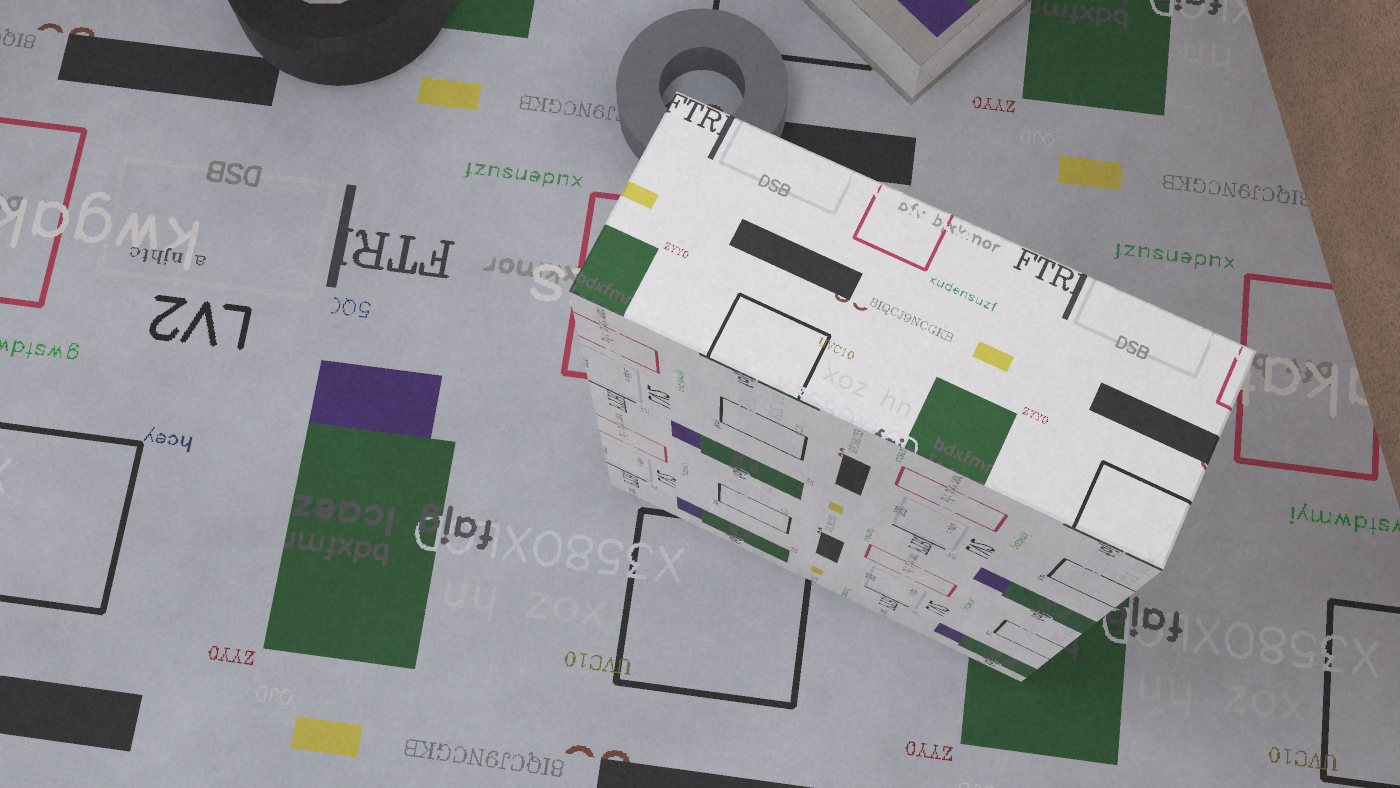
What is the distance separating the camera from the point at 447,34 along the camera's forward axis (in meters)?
0.71

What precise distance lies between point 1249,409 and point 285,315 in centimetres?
35.3

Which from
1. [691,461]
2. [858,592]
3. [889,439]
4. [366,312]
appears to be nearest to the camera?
[889,439]

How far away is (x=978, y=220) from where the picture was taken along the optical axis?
0.69 meters

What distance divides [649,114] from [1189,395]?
287mm

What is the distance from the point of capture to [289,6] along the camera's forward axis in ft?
2.21

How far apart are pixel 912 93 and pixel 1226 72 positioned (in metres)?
0.12

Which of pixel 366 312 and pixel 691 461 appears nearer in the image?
pixel 691 461

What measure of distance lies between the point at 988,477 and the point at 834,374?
0.04 metres

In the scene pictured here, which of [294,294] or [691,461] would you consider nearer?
[691,461]

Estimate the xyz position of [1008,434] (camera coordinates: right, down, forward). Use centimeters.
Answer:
(7.5, 1.0, 44.7)

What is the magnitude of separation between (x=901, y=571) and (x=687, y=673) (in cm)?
10.6

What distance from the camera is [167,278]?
0.68 meters

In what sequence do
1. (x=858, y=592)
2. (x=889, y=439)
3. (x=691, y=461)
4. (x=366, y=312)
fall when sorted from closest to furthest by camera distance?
(x=889, y=439) < (x=691, y=461) < (x=858, y=592) < (x=366, y=312)

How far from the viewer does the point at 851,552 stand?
57.7 cm

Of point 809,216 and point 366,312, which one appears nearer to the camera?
point 809,216

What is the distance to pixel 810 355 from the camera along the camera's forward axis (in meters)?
0.45

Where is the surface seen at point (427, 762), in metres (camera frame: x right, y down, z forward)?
(-0.094, 0.127, 0.632)

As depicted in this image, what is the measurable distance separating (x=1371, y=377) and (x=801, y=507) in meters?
0.24

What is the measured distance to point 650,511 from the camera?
656mm

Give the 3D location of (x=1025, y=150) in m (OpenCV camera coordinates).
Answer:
(0.123, -0.092, 0.694)

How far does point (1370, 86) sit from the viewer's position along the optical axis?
2.022ft

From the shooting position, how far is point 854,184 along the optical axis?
0.47 meters
